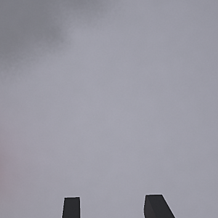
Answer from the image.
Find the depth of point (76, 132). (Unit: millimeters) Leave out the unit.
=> 207
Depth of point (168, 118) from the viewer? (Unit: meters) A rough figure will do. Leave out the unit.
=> 0.21
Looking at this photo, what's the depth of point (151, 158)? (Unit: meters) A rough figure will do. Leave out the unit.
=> 0.23
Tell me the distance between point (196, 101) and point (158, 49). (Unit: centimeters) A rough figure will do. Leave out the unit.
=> 6
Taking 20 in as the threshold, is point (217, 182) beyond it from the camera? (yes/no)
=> No.
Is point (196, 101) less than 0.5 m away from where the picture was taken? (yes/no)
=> Yes.
